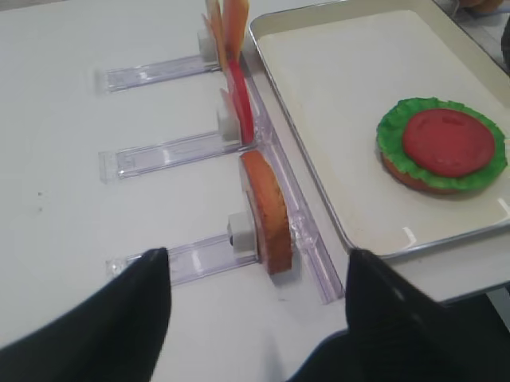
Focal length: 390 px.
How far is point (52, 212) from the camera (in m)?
0.37
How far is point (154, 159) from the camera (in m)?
0.41
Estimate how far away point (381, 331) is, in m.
0.09
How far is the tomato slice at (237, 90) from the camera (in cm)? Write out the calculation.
Physical size ~ 8.1 cm
Edges: (230, 60), (250, 141)
Size in pixels = sqrt((250 - 230)**2 + (141 - 60)**2) = 83 px
Depth = focal length * physical size / size in pixels = 390 * 8.1 / 83 = 38.1 cm
